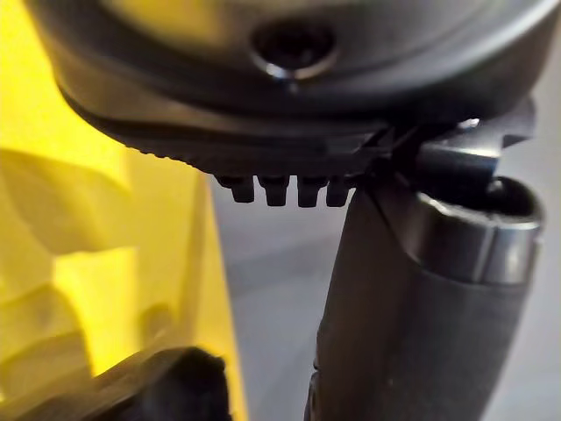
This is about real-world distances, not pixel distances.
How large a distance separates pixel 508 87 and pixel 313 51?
3.4 centimetres

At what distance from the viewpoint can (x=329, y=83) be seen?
0.136ft

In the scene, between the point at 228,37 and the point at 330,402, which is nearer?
the point at 228,37

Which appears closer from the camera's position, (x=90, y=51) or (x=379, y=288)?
(x=90, y=51)

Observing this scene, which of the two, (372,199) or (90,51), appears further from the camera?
(372,199)

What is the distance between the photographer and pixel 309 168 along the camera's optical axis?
0.07m

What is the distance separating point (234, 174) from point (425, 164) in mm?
51

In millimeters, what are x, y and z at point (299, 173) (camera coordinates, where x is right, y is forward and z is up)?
(2, 72, 14)

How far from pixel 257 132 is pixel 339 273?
0.164 feet

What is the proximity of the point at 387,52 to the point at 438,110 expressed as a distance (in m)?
0.01

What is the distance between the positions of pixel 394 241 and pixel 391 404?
0.04m

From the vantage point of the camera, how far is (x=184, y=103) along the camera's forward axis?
0.04 metres

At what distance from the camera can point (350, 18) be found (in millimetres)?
37

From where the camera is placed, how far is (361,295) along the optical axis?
2.64 inches

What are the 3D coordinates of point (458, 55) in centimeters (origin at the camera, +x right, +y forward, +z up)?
(2.4, 3.8, 2.5)

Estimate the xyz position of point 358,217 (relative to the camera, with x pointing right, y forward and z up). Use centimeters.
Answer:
(1.8, 7.1, 0.2)

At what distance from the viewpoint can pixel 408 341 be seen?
0.179 feet

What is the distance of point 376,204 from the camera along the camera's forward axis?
0.06m

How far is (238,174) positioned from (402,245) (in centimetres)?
4.8

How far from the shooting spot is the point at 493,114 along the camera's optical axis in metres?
0.05

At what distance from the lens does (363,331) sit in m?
0.07
